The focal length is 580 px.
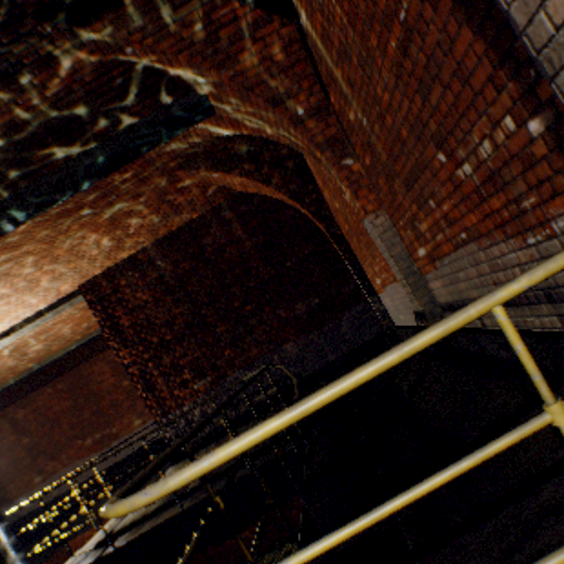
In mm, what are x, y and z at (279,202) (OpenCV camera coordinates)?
(-25, -1499, 11556)

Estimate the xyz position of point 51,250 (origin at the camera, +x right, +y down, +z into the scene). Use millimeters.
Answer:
(-3829, -486, 10049)

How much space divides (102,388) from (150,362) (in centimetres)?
1114

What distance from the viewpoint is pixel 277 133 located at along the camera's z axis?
283 inches

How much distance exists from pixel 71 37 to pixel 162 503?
7.55 metres

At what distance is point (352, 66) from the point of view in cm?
485

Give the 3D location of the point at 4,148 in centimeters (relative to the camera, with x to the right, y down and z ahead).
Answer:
(-277, -131, 614)

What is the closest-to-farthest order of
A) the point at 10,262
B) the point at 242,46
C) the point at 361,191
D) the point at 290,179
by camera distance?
the point at 242,46
the point at 361,191
the point at 10,262
the point at 290,179

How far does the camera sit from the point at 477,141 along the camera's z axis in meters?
3.26

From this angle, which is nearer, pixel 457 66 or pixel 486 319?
pixel 457 66

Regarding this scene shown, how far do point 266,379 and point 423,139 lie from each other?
25.9 feet

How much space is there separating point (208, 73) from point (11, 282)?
6.22 metres

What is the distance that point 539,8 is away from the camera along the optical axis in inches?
71.8

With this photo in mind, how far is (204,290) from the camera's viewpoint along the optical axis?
11515 millimetres

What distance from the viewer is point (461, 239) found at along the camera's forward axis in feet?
14.6

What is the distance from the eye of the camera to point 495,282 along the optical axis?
4.20 metres

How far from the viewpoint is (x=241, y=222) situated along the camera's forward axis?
11.6 metres

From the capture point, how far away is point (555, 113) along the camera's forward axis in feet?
7.86

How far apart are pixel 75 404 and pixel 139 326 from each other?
11.7 metres

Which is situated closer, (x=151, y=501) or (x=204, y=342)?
(x=151, y=501)

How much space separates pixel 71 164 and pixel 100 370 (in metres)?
16.2

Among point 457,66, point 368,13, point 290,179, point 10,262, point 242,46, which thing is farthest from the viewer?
point 290,179

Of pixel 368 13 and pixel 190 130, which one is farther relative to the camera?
pixel 190 130
